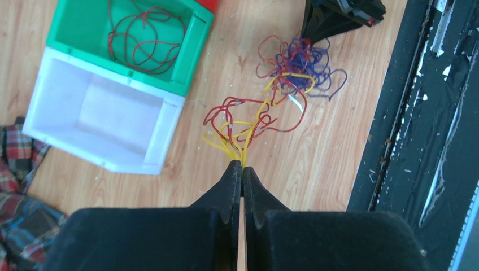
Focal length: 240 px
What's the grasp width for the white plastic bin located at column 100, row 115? About 4.7 inches
